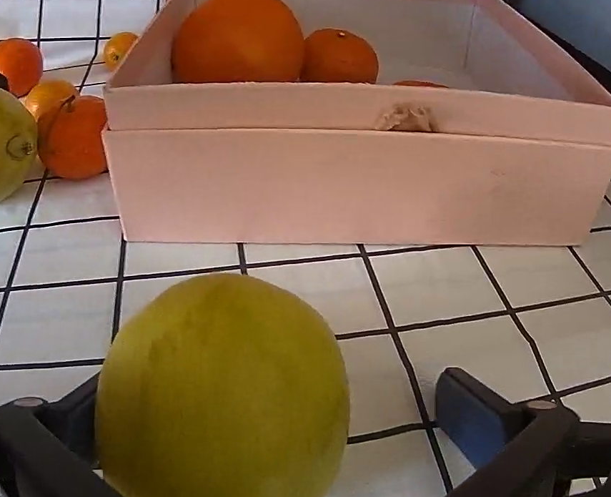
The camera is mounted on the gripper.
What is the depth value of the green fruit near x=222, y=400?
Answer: 93 millimeters.
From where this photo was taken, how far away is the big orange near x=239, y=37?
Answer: 249 millimeters.
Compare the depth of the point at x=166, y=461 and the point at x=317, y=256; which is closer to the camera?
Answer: The point at x=166, y=461.
